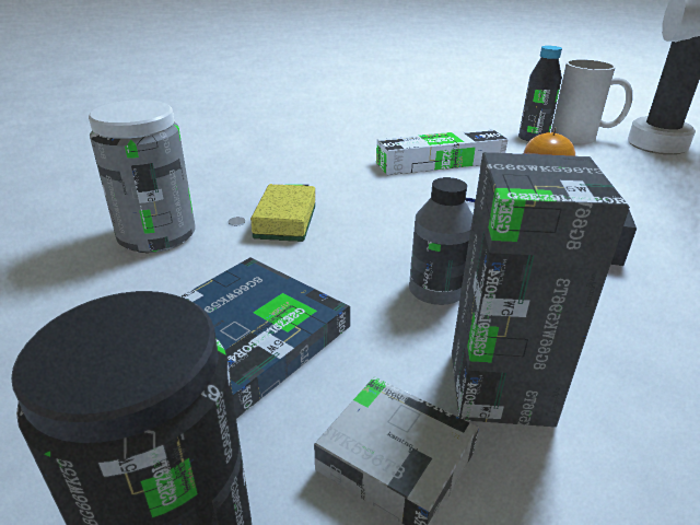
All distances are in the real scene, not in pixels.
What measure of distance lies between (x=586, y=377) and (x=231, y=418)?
29.7 centimetres

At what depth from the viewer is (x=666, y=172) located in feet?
2.504

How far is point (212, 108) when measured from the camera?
0.986 m

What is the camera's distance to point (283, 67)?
1.266m

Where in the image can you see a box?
[396,452]

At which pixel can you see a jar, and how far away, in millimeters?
(133,413), 191 millimeters

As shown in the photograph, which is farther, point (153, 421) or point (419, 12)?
point (419, 12)

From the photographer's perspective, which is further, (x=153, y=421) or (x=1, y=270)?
(x=1, y=270)

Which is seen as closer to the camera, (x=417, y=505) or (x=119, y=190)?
(x=417, y=505)

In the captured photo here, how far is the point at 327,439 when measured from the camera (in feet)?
1.089

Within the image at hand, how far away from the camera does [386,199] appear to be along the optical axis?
0.677 metres

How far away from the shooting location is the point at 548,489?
335mm

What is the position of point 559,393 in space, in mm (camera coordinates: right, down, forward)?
(140, 88, 357)

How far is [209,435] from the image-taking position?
221 millimetres

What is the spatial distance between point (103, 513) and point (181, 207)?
0.385 m

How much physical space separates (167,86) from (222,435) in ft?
3.388

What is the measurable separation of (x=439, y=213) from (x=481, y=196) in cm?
11.7

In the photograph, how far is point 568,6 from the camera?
224.7 centimetres

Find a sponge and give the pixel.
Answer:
(283, 212)

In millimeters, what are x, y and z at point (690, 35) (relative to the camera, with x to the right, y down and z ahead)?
(476, -317, 744)
